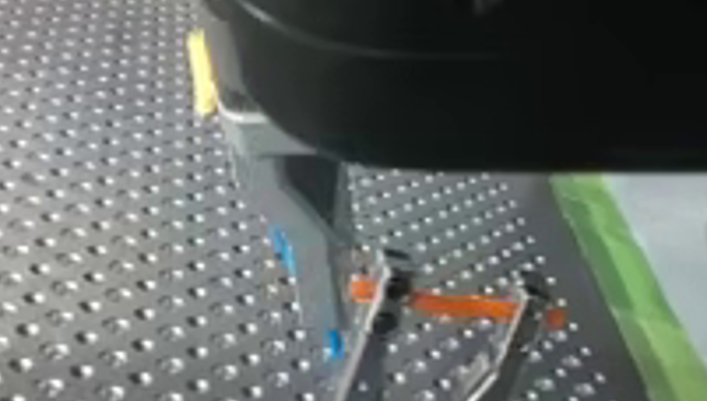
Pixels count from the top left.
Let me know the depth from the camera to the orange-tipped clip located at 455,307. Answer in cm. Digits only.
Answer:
18
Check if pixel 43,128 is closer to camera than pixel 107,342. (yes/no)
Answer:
no
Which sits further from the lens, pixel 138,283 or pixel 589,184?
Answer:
pixel 589,184
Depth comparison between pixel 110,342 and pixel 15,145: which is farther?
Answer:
pixel 15,145
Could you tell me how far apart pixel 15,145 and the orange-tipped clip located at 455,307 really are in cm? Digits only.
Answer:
38
